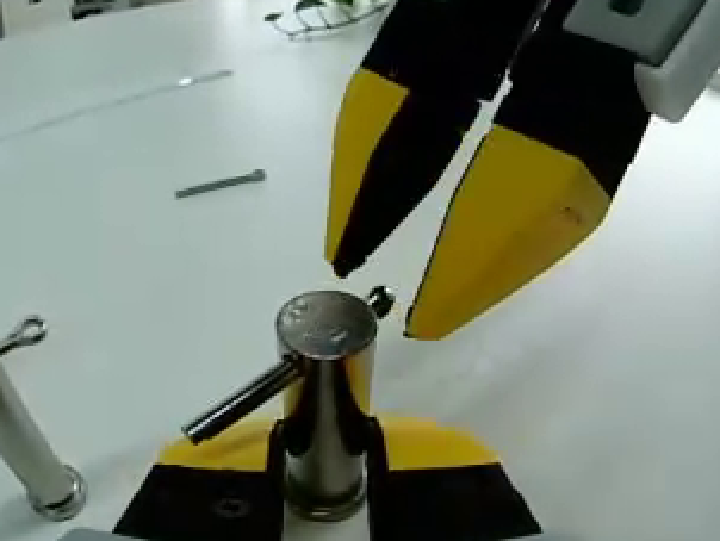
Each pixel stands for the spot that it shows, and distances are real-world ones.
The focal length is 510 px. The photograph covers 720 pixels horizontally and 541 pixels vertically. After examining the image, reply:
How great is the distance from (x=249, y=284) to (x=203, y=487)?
0.132m

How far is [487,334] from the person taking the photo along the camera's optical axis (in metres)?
0.191

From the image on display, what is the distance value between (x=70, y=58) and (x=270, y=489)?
2.113 feet

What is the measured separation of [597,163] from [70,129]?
1.232 ft

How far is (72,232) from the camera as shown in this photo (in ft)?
0.743

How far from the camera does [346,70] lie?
18.96 inches

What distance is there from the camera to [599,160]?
84 mm

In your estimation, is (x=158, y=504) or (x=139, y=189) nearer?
(x=158, y=504)

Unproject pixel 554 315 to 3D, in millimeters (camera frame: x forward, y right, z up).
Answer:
(202, 81, -21)

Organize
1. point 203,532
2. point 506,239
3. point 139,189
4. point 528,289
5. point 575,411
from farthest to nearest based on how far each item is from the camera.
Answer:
point 139,189 > point 528,289 > point 575,411 > point 506,239 > point 203,532

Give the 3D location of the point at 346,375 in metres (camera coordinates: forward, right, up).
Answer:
(0.100, -0.002, -0.021)

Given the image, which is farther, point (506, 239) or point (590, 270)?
point (590, 270)

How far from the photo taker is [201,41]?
0.589 metres

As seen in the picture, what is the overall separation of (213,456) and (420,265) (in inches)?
5.89

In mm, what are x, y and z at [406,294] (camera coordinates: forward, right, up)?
(209, 19, -10)

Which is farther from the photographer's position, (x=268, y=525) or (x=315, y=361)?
(x=315, y=361)

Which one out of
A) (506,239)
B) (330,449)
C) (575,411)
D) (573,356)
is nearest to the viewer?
(506,239)

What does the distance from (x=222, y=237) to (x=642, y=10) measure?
0.201m

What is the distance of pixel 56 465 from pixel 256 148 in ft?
0.804

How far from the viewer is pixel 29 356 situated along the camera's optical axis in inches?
6.29

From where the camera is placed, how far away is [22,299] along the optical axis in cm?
18.3

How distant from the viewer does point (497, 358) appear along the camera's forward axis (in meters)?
0.181

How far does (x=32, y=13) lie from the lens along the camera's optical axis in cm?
208.7
